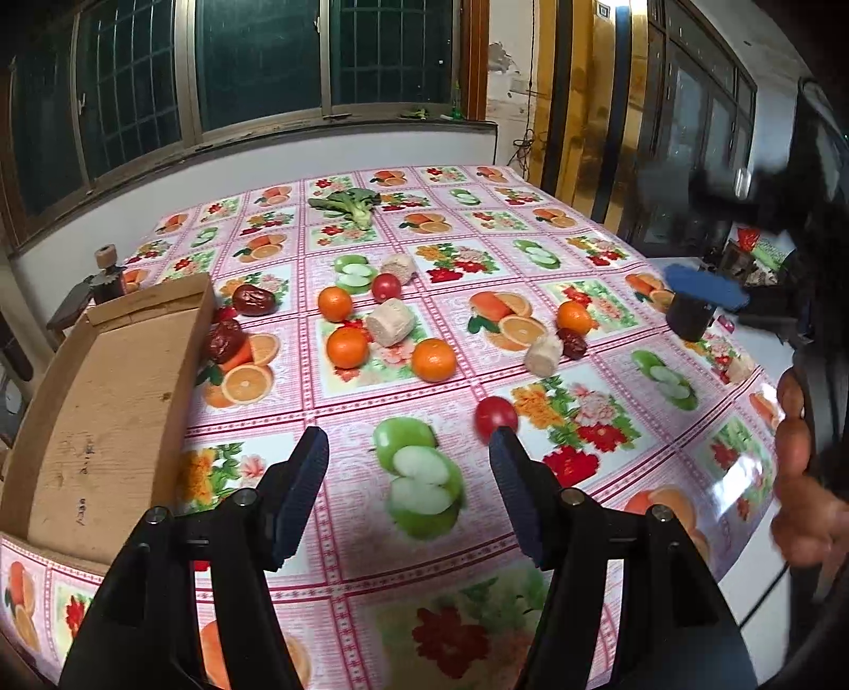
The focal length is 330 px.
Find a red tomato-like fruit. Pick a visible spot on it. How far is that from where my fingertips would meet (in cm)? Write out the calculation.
Where the fingertips would meet: at (407, 433), depth ≈ 13.1 cm
Red tomato-like fruit: at (493, 413), depth ≈ 19.3 cm
Forward = object depth − fingertip depth = 19.3 − 13.1 = 6.2 cm
Right of the fingertips ≈ 5.3 cm
Down from the fingertips ≈ 0.5 cm
Total distance = √(forward² + right² + down²) = √(6.2² + 5.3² + 0.5²) = 8.2 cm
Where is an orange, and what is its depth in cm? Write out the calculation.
Location: (434, 360)
Edges: (412, 357), (456, 363)
Apparent span = √((456 − 412)² + (363 − 357)²) = 44 px
True span ≈ 3.3 cm
Depth = focal length × true span ÷ apparent span = 330 × 3.3 ÷ 44 = 24.8 cm
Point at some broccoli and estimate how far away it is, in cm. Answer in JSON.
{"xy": [355, 202], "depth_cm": 49.4}
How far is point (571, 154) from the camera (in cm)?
117.8
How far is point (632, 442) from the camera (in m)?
0.19
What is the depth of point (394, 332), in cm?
25.8
